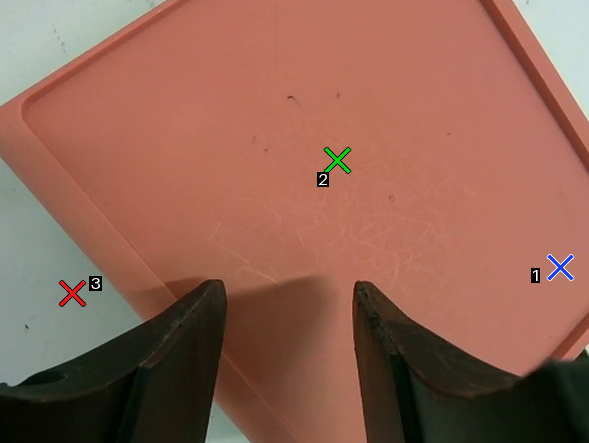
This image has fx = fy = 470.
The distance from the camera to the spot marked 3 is 27.7 centimeters.
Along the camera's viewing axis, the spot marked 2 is 16.7 centimeters out.
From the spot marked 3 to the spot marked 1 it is 25.7 centimeters.
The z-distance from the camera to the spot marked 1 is 19.0 centimeters.
